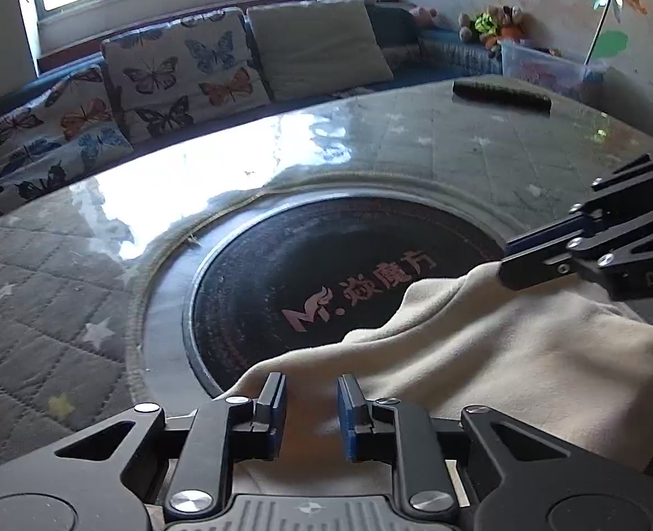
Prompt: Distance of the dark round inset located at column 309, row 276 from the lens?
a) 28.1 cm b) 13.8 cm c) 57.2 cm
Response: a

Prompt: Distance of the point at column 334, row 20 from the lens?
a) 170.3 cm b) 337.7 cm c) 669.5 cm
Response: a

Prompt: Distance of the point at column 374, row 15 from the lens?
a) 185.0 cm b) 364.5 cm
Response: a

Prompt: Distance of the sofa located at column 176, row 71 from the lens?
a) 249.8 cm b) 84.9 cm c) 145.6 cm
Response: c

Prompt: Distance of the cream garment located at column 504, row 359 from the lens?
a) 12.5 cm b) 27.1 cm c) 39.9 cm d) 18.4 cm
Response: d

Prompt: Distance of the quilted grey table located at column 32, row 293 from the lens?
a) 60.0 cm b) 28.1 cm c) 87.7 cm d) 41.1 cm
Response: b

